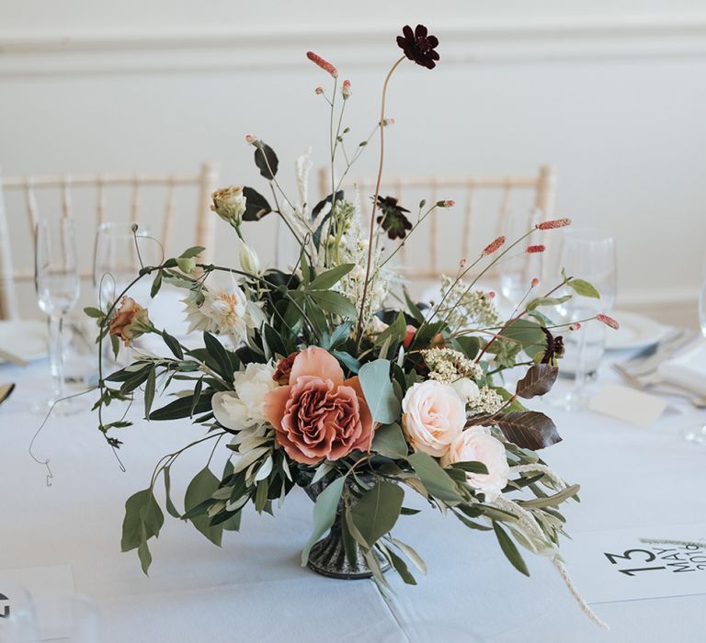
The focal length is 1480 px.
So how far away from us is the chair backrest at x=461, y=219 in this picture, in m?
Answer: approximately 3.030 m
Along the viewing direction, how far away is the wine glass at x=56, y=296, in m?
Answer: approximately 1.643 m
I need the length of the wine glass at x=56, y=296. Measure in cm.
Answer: approximately 21.2 cm
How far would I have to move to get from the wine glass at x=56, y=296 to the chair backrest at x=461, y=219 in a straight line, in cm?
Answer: approximately 150.4 cm
